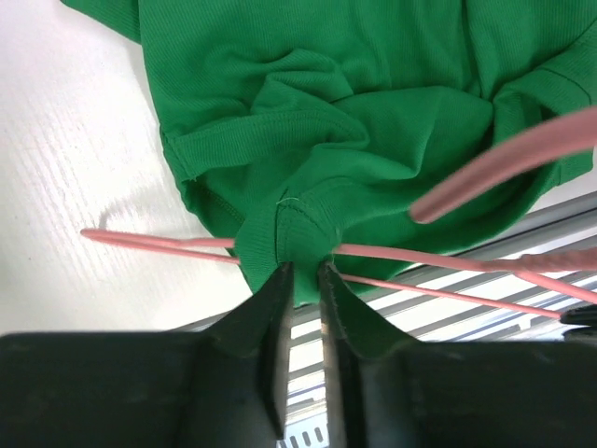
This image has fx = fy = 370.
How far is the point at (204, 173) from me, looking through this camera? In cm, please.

Somewhere near 21.1 centimetres.

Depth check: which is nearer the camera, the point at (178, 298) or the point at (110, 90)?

It looks like the point at (110, 90) is nearer.

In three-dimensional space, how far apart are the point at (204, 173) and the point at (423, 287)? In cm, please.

My estimate is 18.9 centimetres.

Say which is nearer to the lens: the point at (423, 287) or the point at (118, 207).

The point at (118, 207) is nearer.

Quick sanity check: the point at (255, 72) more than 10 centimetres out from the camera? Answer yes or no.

Yes

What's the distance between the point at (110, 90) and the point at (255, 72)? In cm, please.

8.5 centimetres

